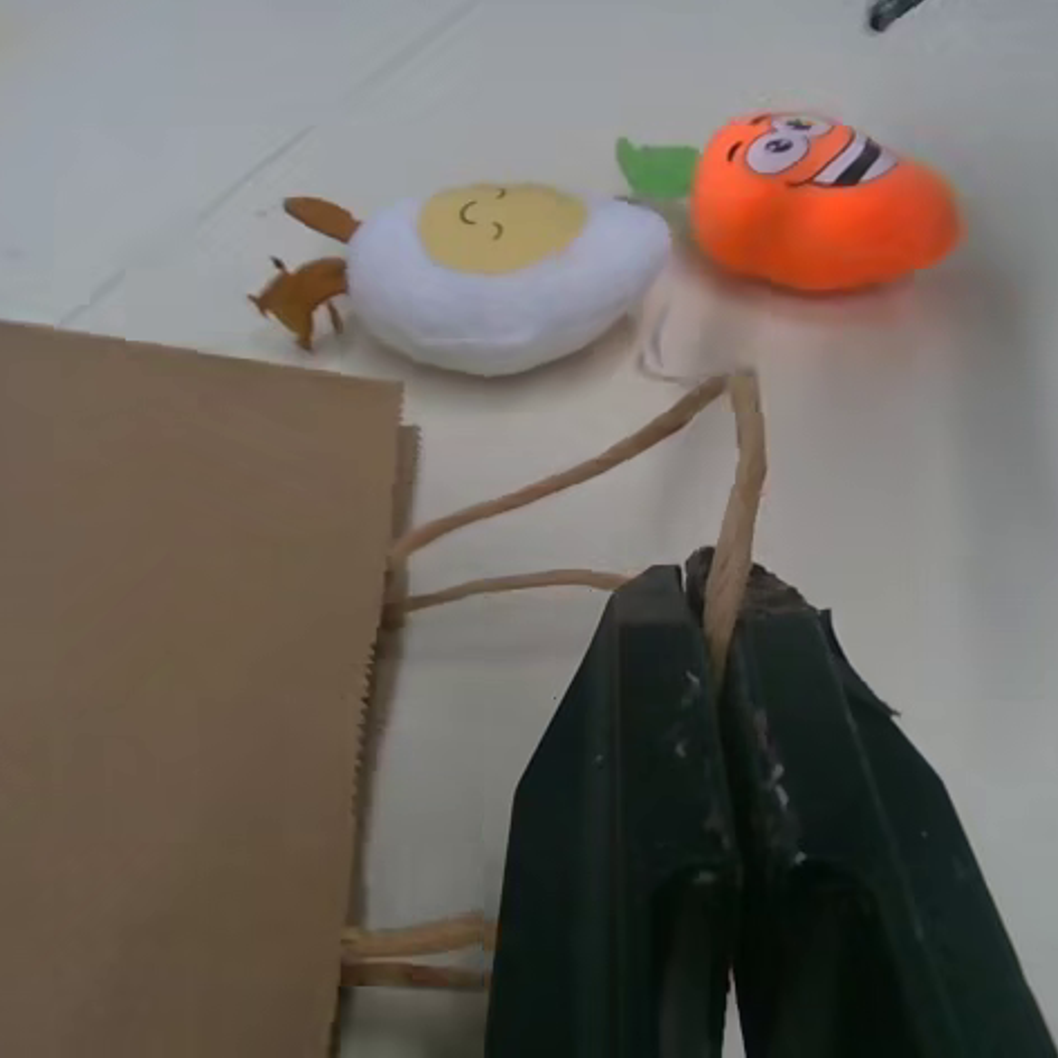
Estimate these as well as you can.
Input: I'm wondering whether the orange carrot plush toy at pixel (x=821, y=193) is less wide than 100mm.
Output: yes
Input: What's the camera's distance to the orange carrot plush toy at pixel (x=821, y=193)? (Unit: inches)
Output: 10.6in
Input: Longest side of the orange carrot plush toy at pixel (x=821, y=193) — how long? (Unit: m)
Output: 0.088m
